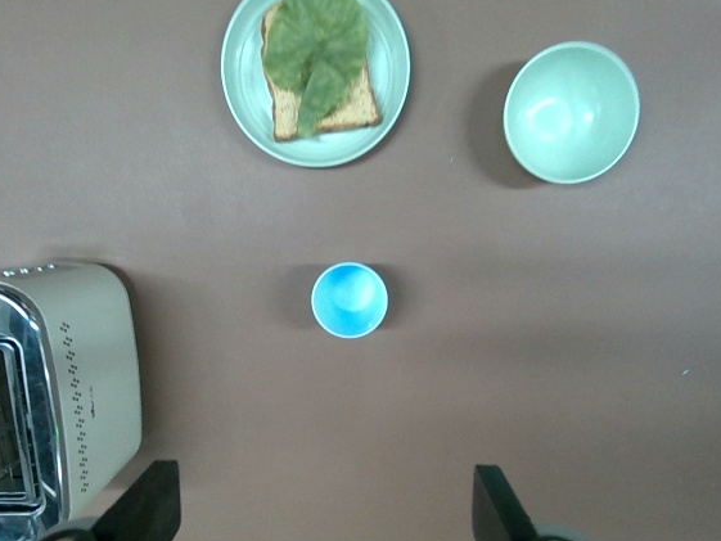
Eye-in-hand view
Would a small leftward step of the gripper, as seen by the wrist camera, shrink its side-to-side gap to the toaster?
Yes.
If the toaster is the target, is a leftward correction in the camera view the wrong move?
No.
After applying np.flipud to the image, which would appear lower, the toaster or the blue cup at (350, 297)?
The blue cup.
